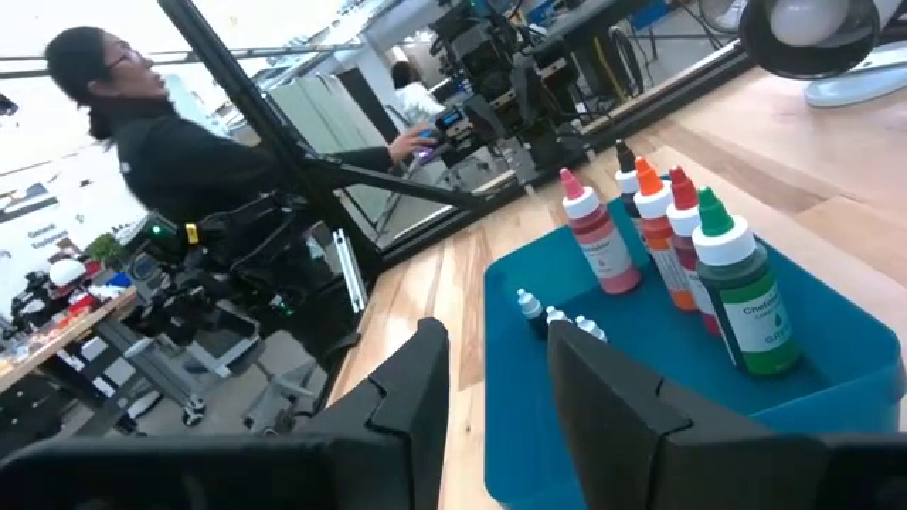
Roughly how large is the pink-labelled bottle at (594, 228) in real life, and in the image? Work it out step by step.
Physical size ≈ 11.8 cm
Edges: (563, 171), (627, 290)
Size in the image = √((627 − 563)² + (290 − 171)²) = 135 px
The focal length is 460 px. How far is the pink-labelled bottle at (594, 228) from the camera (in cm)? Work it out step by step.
Distance from the camera = focal length × physical size / size in the image = 460 × 11.8 / 135 = 40.2 cm
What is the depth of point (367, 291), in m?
0.787
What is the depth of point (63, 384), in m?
2.533
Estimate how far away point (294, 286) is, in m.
0.921
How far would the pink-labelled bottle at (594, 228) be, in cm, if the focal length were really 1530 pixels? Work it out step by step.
Distance from the camera = focal length × physical size / size in the image = 1530 × 11.8 / 135 = 133.7 cm
